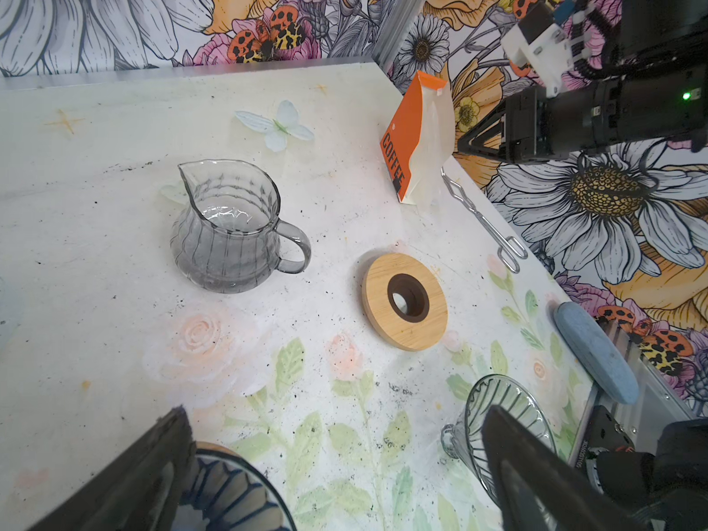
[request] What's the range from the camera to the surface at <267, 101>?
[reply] Its depth is about 46.0 cm.
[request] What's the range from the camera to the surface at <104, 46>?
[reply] Its depth is about 35.5 cm.
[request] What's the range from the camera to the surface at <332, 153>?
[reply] Its depth is about 47.3 cm.
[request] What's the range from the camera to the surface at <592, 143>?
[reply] Its depth is about 29.6 cm.
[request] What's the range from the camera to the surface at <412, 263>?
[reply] Its depth is about 40.9 cm.
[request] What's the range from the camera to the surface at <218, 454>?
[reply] Its depth is about 11.2 cm.
